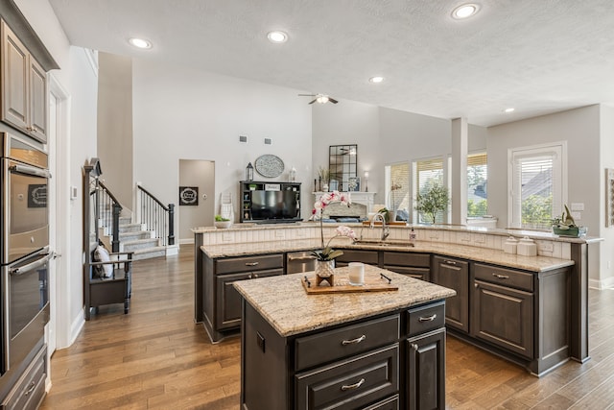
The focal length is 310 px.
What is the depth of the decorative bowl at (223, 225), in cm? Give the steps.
Opposite edges: (214, 224), (232, 224)
Actual size ≈ 20.7 cm
Size in pixels = 232 - 214 = 18 px
Distance from the camera = focal length × actual size / size in pixels = 310 × 20.7 / 18 = 356.5 cm
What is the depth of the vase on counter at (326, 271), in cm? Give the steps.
Opposite edges: (317, 259), (317, 286)
Actual size ≈ 15.7 cm
Size in pixels = 286 - 259 = 27 px
Distance from the camera = focal length × actual size / size in pixels = 310 × 15.7 / 27 = 180.3 cm
